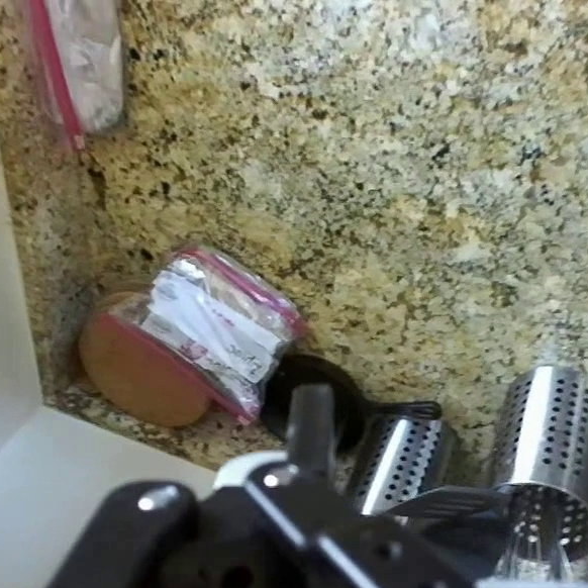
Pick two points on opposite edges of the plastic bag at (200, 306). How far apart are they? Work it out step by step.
Real span ≈ 16.6 cm
Edges: (160, 273), (273, 368)
Span in the image = √((273 − 160)² + (368 − 273)²) = 148 px
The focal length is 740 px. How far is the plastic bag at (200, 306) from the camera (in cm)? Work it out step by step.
Distance = focal length × real span / span in the image = 740 × 16.6 / 148 = 83.0 cm
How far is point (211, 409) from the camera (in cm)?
100.4
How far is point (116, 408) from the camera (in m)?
0.990
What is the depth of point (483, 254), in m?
0.764
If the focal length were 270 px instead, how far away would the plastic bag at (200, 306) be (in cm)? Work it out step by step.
Distance = focal length × real span / span in the image = 270 × 16.6 / 148 = 30.3 cm
